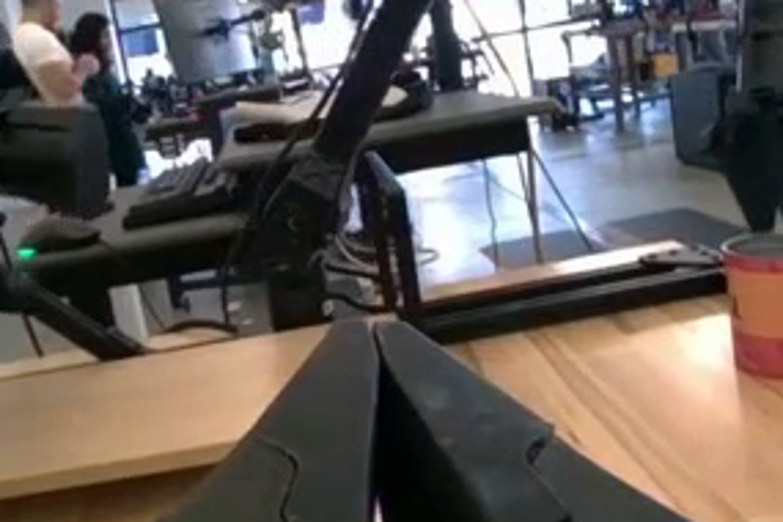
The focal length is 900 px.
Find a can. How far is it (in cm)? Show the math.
Location: (776, 262)
Edges: (773, 235), (782, 377)
Size in the image = √((782 - 773)² + (377 - 235)²) = 142 px
Actual size ≈ 9.8 cm
Depth = focal length · actual size / size in the image = 900 · 9.8 / 142 = 62.1 cm
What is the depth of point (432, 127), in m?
1.160
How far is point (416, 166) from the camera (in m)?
1.162
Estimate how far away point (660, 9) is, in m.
4.981
